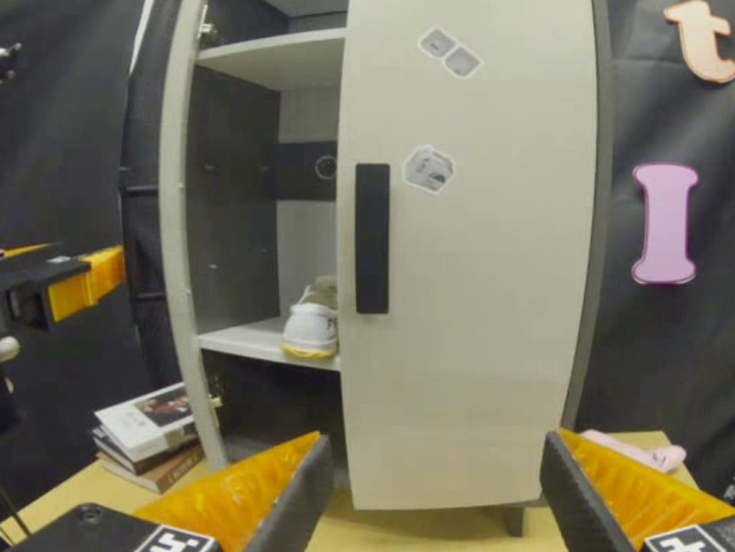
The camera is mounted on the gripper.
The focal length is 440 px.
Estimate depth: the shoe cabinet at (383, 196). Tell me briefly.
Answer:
36.5 cm or so.
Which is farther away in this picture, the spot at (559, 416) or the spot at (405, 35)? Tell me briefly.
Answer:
Looks like the spot at (559, 416).
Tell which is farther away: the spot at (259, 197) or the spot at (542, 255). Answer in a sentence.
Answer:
I'd go with the spot at (259, 197).
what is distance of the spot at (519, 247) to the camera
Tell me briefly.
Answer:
Approximately 39.8 cm.
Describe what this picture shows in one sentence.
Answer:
A robot gripper with orange finger pads faces a pale cabinet with a white shoe on an inner shelf, with books stacked to the left and letter decorations on the dark backdrop to the right.
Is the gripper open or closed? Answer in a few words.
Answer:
The gripper is open.
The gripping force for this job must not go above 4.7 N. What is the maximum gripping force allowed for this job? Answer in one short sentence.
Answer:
The maximum gripping force is 4.7 N.
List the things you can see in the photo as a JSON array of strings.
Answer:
["cabinet", "cabinet door with black handle", "white shoe", "stack of books", "stickers", "orange letter t", "purple letter I", "pink item", "gripper fingers with orange pads", "dark backdrop"]
